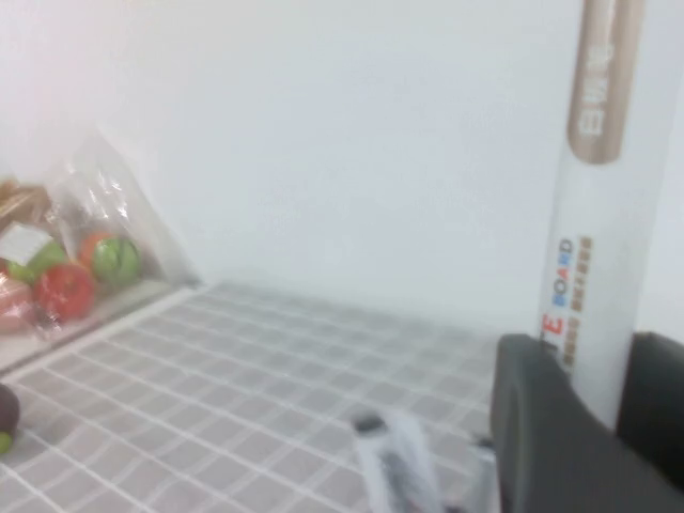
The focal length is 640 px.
For this image, is the camera closer to the spot at (199,268) or not, when compared with the spot at (309,19)?
No
Depth to the spot at (227,402), please. [m] No need to be exact.
0.65 meters
What's the range from the camera to the spot at (37,20) in m? No need to be exact.
1.03 meters
Compute the depth of the spot at (207,168) in camera coordinates. [m] No need to be exact.
0.90 meters
camera to the spot at (353,81) distance pls
[m] No need to be exact.
0.68 meters
In this picture, how far from the camera is the spot at (432,246) in m? No need to be exact.
0.70 meters
